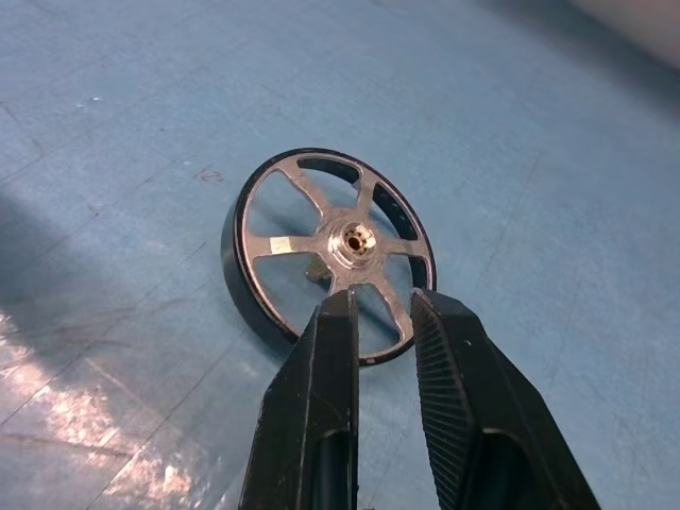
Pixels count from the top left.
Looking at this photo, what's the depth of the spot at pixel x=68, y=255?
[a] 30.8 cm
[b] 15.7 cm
b
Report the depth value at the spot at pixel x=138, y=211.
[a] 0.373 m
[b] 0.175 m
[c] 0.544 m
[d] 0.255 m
b
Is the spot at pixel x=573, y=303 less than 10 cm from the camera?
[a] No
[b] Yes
a
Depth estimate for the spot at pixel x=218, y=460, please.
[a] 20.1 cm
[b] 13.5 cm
b
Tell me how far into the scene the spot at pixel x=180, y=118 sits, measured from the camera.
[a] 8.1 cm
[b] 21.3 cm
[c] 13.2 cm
b
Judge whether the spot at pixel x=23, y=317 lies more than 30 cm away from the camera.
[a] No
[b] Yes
a
